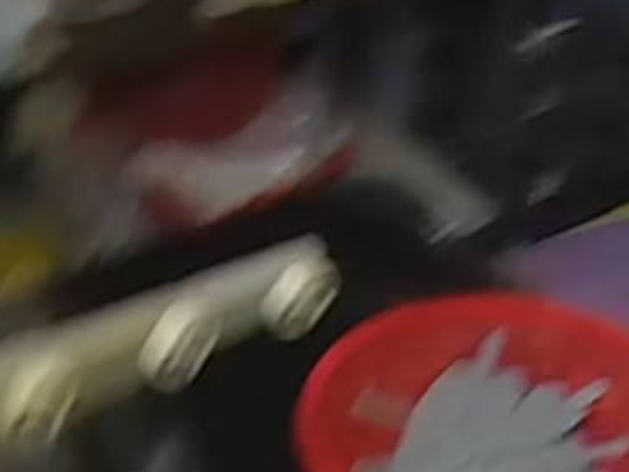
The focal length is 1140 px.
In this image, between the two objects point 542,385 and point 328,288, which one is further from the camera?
point 542,385

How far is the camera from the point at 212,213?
75.57 inches

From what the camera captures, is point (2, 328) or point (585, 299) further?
point (585, 299)

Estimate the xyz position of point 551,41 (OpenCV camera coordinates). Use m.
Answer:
(0.390, -0.319, 1.903)

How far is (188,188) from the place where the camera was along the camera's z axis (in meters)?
1.862

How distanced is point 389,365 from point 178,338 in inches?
18.54

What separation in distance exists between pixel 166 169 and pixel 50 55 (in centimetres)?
38.3

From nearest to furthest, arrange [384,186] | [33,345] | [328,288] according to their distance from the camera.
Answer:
[33,345], [328,288], [384,186]

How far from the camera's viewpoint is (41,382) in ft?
2.470

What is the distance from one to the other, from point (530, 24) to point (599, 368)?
0.782m

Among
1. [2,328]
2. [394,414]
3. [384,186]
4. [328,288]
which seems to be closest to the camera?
[328,288]

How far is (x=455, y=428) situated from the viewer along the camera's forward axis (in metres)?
1.233

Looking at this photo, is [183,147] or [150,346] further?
[183,147]

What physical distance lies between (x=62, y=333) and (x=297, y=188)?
107.7 cm

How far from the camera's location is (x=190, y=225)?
1969 millimetres

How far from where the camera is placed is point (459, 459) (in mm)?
1207

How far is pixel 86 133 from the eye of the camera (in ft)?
5.635

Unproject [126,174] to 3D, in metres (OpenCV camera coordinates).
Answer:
(-0.298, -0.097, 1.805)

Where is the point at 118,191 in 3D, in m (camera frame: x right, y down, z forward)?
(-0.314, -0.070, 1.821)

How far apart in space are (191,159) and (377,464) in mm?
769

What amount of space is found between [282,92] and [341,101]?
0.404 feet

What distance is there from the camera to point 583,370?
1245 mm

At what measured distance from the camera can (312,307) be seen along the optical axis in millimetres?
842
